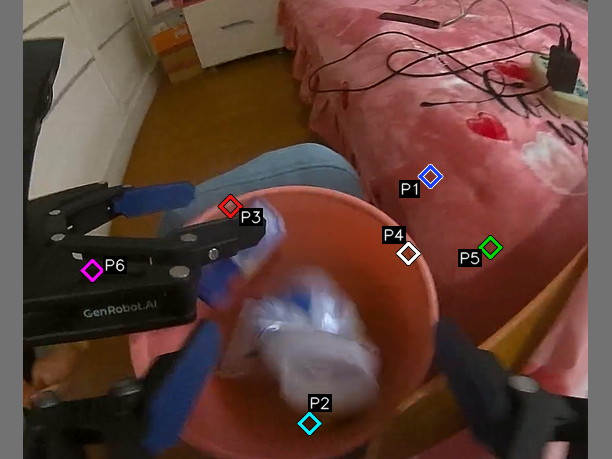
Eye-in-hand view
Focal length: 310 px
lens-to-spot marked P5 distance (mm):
237
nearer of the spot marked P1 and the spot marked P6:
spot marked P6
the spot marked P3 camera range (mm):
256
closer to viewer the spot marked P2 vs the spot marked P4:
spot marked P4
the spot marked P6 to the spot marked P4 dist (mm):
188
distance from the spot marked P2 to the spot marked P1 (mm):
305
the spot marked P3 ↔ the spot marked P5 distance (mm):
225
